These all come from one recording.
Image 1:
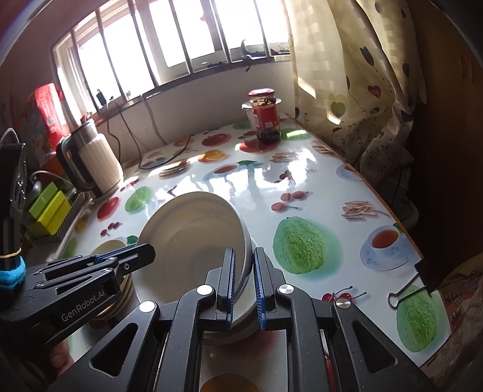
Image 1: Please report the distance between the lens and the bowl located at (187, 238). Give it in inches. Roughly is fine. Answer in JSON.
{"estimate_in": 6}
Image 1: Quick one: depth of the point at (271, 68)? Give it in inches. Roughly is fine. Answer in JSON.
{"estimate_in": 21}
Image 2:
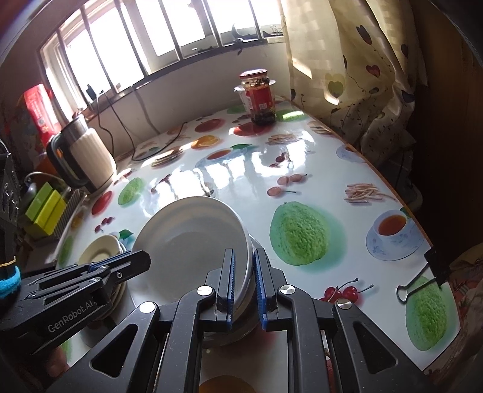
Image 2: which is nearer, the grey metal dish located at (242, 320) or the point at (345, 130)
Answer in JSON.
{"estimate": "grey metal dish located at (242, 320)"}
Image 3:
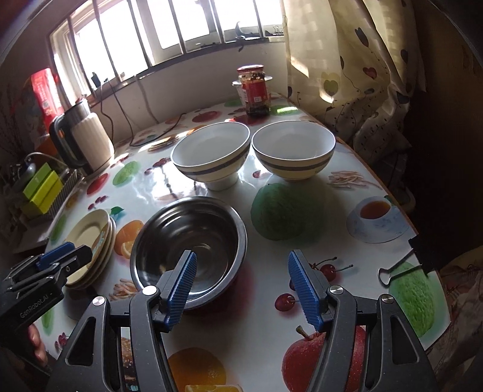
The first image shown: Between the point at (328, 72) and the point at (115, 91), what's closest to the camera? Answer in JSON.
{"estimate": "point at (328, 72)"}
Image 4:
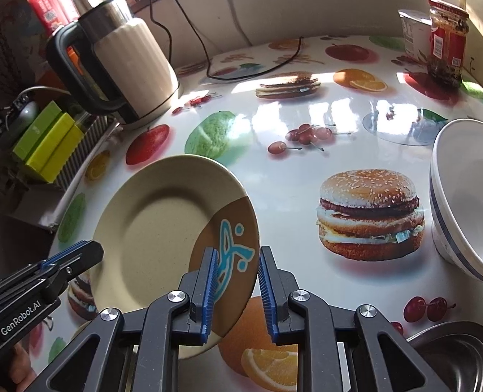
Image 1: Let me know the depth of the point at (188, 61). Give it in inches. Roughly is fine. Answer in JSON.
{"estimate_in": 19}
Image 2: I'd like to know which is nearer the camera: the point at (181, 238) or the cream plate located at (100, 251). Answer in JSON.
{"estimate": "point at (181, 238)"}
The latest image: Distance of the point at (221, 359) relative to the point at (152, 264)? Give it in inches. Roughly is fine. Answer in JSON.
{"estimate_in": 3}
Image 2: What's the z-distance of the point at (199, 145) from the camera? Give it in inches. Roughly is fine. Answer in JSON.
{"estimate_in": 17}
